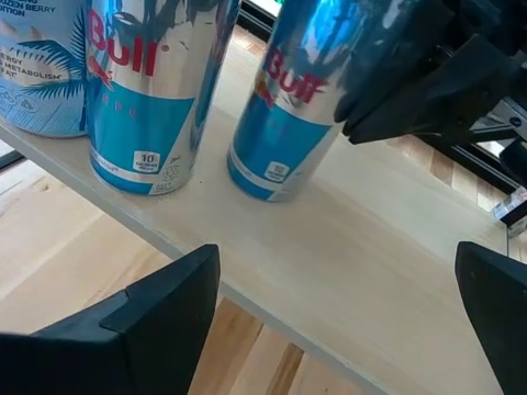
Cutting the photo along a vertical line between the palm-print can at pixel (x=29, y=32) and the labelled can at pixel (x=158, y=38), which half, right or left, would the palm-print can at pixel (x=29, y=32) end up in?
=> Left
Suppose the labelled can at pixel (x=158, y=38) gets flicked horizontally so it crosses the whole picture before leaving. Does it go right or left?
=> Right
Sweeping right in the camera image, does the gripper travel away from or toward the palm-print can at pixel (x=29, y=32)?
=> Away from
